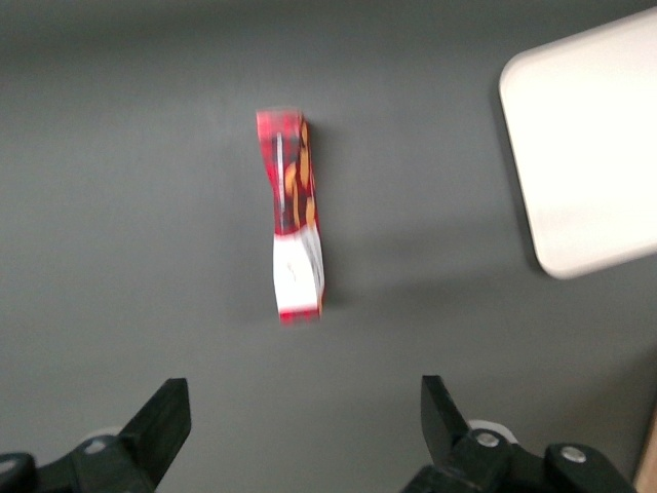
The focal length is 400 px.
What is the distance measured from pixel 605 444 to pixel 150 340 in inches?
25.10

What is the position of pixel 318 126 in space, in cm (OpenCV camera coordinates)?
(-1.5, -14.7, 46.9)

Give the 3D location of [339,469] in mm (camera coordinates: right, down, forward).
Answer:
(11, 307, 558)

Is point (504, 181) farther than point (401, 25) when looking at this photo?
Yes

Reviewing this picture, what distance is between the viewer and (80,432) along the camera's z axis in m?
0.55

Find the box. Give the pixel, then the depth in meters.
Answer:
(295,229), 0.398 meters

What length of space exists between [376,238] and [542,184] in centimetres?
21.0

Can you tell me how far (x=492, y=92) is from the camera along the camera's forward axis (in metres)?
0.46

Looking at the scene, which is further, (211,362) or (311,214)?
(211,362)

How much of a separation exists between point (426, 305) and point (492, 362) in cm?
12.1

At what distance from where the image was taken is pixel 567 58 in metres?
0.45

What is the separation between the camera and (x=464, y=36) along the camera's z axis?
45.1 cm

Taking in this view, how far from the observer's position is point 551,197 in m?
0.48

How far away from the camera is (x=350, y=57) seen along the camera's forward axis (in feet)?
1.49

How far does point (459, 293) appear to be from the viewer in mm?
508

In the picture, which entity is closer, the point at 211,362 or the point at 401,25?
the point at 401,25

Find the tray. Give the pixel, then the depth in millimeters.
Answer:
(585, 153), 471 millimeters

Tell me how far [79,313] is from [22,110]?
0.25 meters

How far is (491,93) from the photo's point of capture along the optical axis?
0.46 metres
